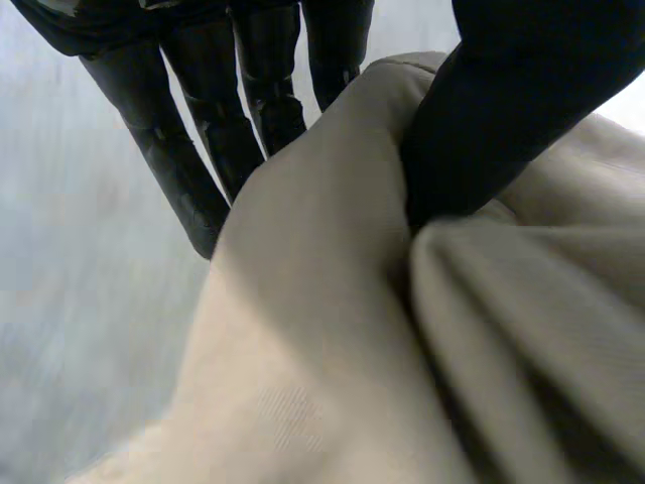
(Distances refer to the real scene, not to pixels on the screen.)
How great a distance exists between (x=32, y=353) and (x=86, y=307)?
0.071 meters

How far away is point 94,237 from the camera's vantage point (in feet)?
1.537

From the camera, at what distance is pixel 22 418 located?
1.399 ft

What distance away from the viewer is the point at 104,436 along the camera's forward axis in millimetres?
445

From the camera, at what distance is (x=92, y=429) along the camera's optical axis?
1.452 ft

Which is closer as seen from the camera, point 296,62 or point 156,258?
point 156,258

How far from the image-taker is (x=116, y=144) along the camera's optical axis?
48.9 centimetres

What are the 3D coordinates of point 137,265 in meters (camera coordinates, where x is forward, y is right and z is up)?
(0.478, -0.225, -0.025)

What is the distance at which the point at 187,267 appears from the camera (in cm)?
49.3

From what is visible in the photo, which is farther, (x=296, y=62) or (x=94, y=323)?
(x=296, y=62)

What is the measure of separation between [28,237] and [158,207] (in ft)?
0.475

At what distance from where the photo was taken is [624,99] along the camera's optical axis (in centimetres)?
39.2

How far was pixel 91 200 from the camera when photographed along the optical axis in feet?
1.553

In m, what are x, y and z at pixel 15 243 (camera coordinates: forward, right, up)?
(0.446, -0.350, 0.002)

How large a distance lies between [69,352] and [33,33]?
0.389 metres

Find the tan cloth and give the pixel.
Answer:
(333, 304)

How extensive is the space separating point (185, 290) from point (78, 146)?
0.716 feet
